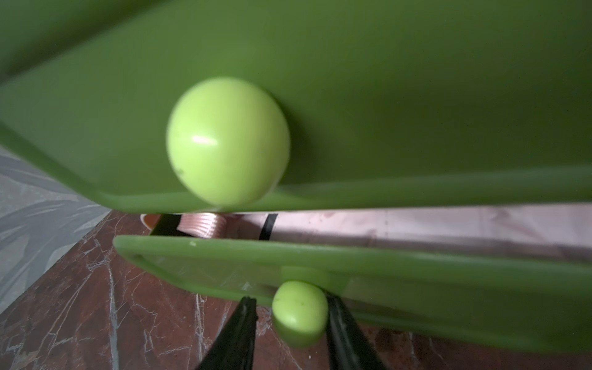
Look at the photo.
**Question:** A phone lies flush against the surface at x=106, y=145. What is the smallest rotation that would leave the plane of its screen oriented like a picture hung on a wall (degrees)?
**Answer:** 1 deg

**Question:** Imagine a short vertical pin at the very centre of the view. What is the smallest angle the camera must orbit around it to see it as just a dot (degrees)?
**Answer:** 45 deg

